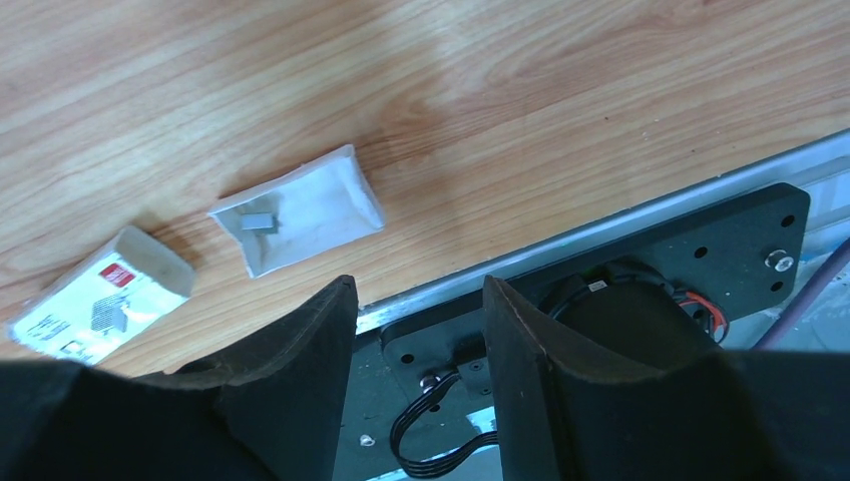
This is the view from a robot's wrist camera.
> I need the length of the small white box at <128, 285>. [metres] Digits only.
0.058
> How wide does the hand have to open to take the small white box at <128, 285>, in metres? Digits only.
0.032
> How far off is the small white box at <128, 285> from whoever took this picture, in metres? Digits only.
0.148
